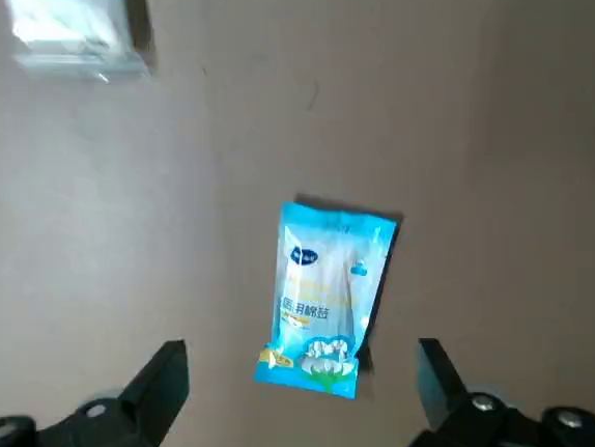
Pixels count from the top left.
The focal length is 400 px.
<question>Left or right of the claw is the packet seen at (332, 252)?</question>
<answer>right</answer>
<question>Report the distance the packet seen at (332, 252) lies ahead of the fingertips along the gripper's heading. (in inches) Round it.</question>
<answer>7 inches</answer>
